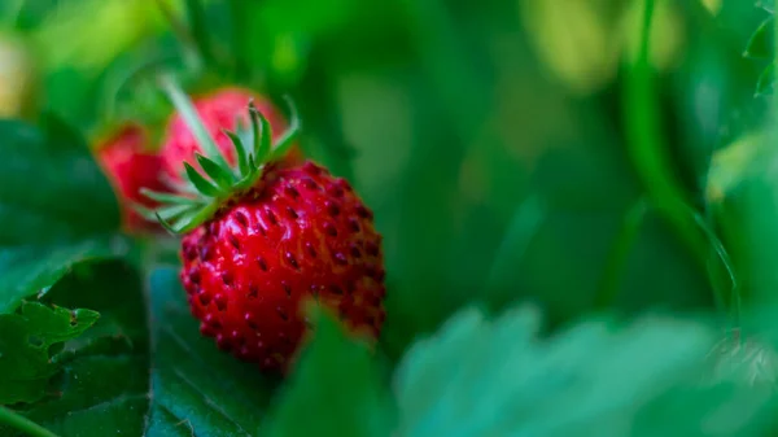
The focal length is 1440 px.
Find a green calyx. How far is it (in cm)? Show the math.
Pixel: (217, 165)
Endpoints: (152, 219), (289, 99)
Size in the image = √((289 - 152)² + (219 - 99)²) = 182 px
True size ≈ 1.3 cm
Distance = focal length · true size / size in the image = 1440 · 1.3 / 182 = 10.3 cm
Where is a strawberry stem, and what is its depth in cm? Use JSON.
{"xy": [191, 117], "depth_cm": 11.0}
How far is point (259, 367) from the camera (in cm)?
10.2
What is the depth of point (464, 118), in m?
0.15
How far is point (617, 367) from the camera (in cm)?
7.2
